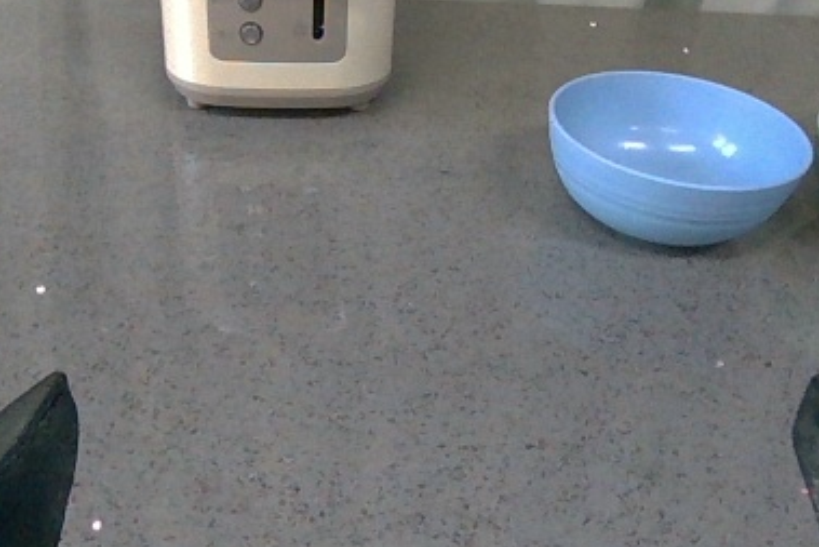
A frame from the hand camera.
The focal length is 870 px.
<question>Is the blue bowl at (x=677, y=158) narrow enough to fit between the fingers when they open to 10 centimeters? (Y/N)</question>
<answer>N.</answer>
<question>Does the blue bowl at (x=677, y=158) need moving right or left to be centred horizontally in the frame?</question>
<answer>Left.</answer>
